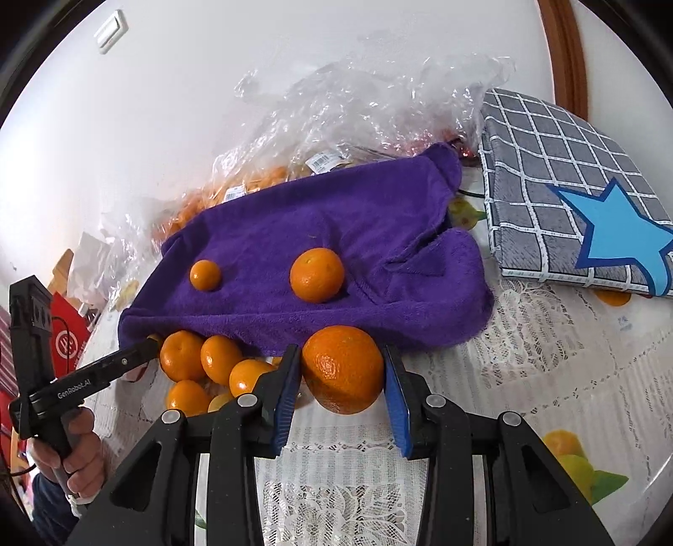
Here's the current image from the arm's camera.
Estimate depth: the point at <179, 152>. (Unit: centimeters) 40.7 centimeters or so.
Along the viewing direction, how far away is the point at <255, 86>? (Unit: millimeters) The camera is 328 millimeters from the point at <255, 86>.
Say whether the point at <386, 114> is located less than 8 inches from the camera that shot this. no
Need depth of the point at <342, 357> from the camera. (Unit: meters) 0.103 meters or so.
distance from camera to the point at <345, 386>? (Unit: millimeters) The depth is 99 millimeters.
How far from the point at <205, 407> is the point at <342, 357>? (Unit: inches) ~4.5 inches
